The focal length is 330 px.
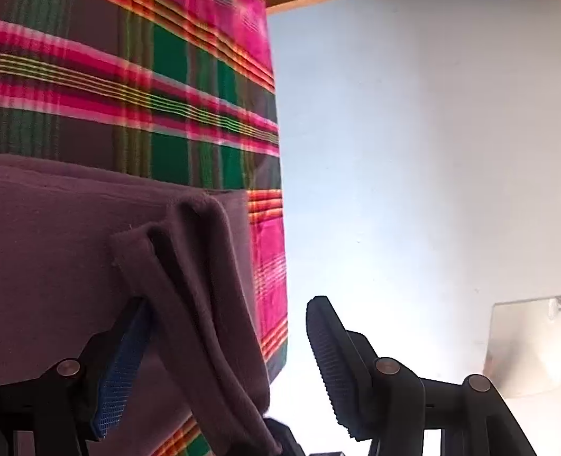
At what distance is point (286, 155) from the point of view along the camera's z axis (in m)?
1.182

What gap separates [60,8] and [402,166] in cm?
108.2

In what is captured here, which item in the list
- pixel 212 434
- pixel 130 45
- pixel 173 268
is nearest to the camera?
pixel 212 434

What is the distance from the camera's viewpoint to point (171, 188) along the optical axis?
0.193 metres

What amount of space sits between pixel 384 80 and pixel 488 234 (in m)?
0.636

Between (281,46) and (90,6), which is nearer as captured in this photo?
(90,6)

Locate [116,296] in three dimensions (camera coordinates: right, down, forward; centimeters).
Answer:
(-7.9, 3.4, 14.2)

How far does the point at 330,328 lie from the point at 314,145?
3.593 feet

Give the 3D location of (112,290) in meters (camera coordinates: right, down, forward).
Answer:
(-0.079, 0.031, 0.139)

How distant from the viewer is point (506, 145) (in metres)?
0.903

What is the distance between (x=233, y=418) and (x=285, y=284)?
274 millimetres

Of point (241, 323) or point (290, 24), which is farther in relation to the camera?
point (290, 24)

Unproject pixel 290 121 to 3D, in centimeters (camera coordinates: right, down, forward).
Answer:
(4.1, -38.7, 115.8)

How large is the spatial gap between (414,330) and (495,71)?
3.200 ft

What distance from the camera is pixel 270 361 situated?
336mm

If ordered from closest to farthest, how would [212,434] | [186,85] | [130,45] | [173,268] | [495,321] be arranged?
[212,434]
[173,268]
[130,45]
[186,85]
[495,321]

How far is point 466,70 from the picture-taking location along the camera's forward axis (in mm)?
906

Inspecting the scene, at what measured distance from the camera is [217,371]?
12.0 cm

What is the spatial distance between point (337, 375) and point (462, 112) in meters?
1.132

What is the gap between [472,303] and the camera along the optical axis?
1.016 m

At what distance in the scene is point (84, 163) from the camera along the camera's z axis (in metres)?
0.133

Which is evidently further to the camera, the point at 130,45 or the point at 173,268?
the point at 130,45

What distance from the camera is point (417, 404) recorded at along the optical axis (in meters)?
0.068
